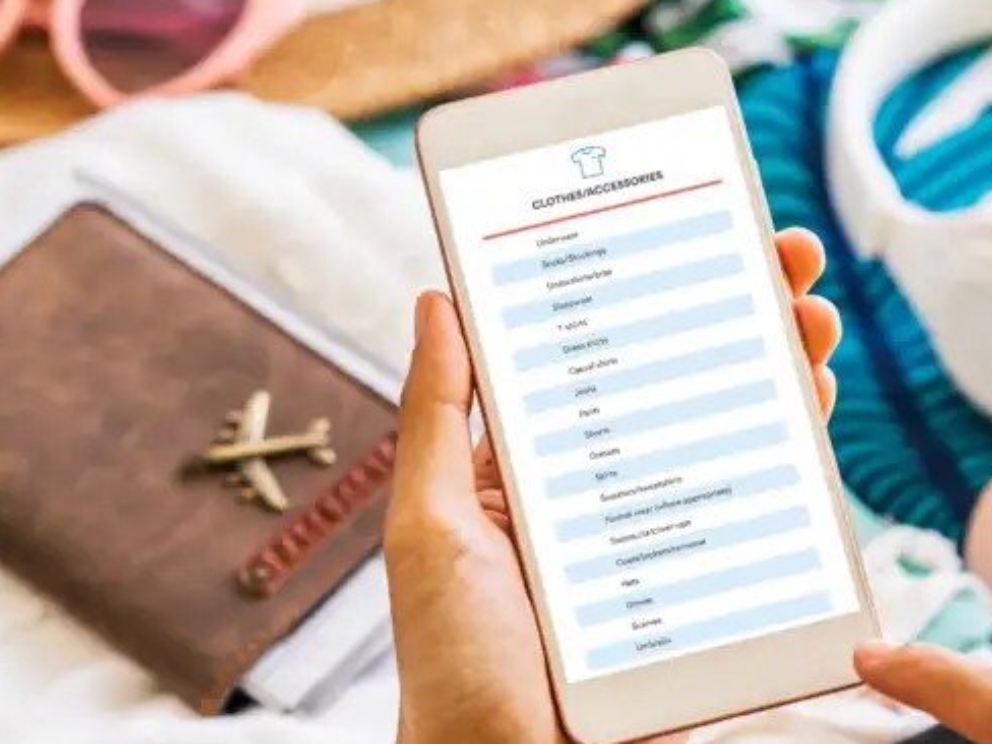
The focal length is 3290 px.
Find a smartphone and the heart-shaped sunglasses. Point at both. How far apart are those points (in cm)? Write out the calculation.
Smartphone: at (649, 395), depth ≈ 70.3 cm
Heart-shaped sunglasses: at (76, 9), depth ≈ 94.9 cm
Gap across the image ≈ 19.3 cm
Depth gap = 94.9 - 70.3 = 24.6 cm
Distance = √(gap across the image² + depth gap²) = √(19.3² + 24.6²) = 31.3 cm
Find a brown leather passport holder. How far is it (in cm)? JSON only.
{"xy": [125, 446], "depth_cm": 82.0}
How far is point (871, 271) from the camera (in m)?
0.913
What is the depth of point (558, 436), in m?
0.700
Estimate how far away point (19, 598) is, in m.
0.810
